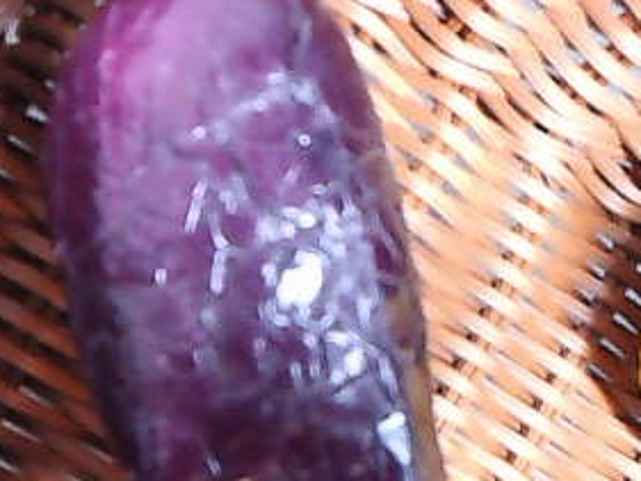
More than 20 centimetres between the camera and the purple eggplant located at <252, 349>? Write 1 for yes and 0 for no.

0

I want to know how far the purple eggplant located at <252, 349> is from the spot at <67, 340>.

8.5 centimetres

Estimate depth: the spot at <521, 411>.

18.2 centimetres

